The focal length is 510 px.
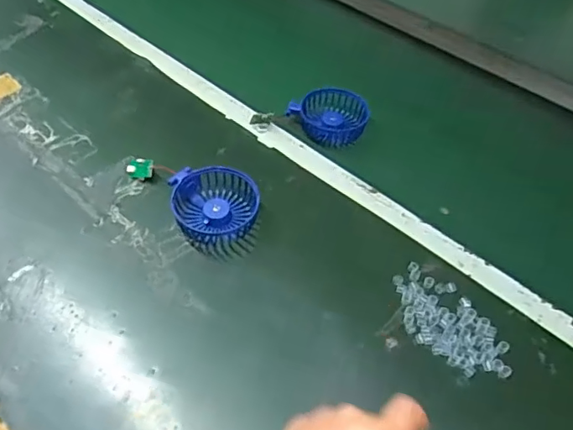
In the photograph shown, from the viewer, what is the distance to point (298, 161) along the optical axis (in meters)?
0.600

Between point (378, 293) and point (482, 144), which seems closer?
point (378, 293)

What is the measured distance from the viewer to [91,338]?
0.456 metres

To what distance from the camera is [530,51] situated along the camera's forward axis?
1.075m

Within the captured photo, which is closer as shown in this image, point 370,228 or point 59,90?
point 370,228

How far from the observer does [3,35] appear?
71.7 centimetres

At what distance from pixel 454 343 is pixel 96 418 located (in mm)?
313

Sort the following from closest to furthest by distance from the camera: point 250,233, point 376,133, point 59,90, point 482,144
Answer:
point 250,233
point 59,90
point 482,144
point 376,133

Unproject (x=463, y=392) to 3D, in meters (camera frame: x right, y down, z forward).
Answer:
(0.150, 0.151, 0.438)

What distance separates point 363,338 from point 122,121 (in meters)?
0.391

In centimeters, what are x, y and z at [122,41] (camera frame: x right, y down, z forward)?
(-23.4, -24.6, 71.7)

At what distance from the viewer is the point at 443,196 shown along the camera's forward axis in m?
0.792

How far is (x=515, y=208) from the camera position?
2.337 ft

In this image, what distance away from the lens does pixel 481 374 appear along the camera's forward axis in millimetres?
446

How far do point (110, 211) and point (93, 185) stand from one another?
1.73 inches

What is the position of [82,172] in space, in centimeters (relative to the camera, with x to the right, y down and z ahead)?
(-23.2, -4.8, 57.2)

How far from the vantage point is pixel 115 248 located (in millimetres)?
513

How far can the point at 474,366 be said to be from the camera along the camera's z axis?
0.449 m

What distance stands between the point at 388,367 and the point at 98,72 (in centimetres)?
51.9

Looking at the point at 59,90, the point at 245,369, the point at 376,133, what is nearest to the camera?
the point at 245,369

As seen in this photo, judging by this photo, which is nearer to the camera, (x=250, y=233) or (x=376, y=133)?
(x=250, y=233)

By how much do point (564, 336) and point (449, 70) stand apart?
506 millimetres

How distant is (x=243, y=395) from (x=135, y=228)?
205 mm
